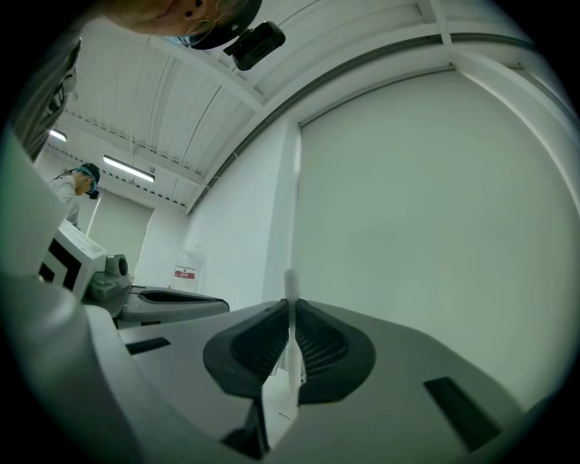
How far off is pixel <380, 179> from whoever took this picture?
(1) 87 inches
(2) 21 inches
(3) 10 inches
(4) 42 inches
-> (2) 21 inches
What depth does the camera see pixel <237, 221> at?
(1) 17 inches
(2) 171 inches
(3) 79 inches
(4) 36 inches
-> (4) 36 inches
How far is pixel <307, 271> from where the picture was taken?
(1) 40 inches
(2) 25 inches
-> (2) 25 inches
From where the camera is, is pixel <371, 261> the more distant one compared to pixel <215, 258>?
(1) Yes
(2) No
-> (2) No
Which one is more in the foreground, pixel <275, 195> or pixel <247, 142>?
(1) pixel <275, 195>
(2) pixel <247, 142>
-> (1) pixel <275, 195>
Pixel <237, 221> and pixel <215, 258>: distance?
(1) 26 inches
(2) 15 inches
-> (2) 15 inches
